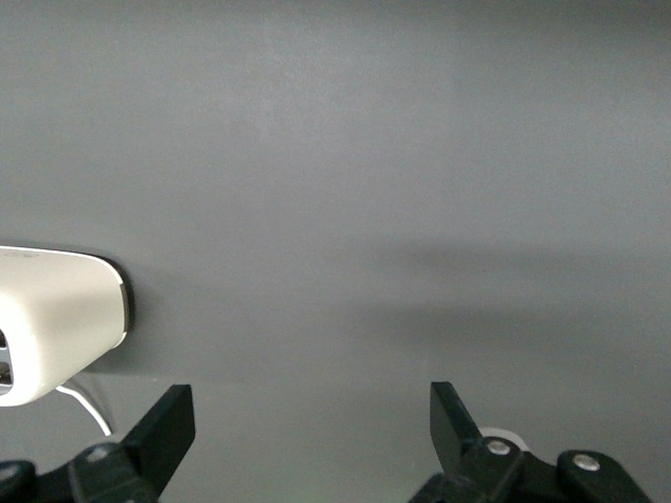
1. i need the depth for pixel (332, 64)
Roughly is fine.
0.46m
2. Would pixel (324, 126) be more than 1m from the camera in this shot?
no
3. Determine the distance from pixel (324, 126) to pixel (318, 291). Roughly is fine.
0.20m
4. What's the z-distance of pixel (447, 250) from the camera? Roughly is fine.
0.50m
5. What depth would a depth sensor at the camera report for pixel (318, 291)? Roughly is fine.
0.53m
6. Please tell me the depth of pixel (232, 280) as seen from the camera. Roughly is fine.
0.53m
